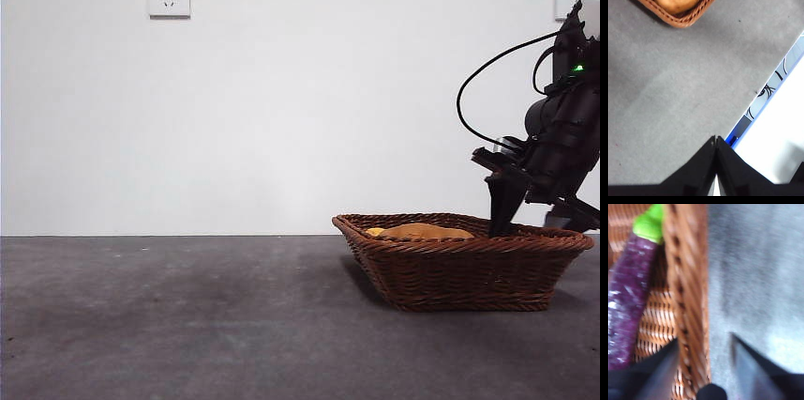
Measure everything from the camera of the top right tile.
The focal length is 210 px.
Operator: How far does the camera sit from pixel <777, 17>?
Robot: 0.489 meters
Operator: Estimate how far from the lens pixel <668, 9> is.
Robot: 0.412 meters
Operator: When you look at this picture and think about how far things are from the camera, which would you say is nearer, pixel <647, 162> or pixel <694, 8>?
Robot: pixel <647, 162>
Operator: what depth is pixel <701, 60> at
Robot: 0.432 meters
